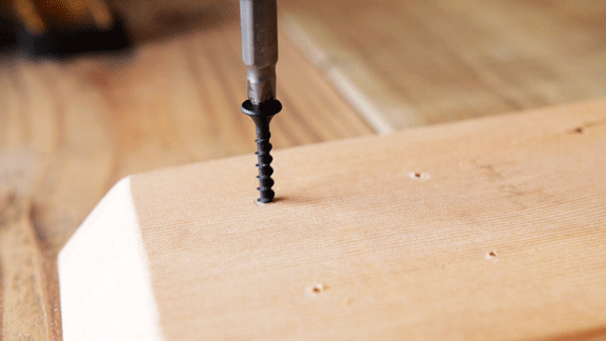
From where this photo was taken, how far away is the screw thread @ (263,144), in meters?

The z-distance from the camera to the screw thread @ (263,144) is 0.16 m.

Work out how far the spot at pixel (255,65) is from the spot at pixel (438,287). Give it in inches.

Taking depth into account, the spot at pixel (255,65) and the spot at pixel (438,287) are 2 in apart.

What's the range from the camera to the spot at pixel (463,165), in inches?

Measured from the camera, the spot at pixel (463,165) is 7 in away.

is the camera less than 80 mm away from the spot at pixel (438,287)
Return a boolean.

false

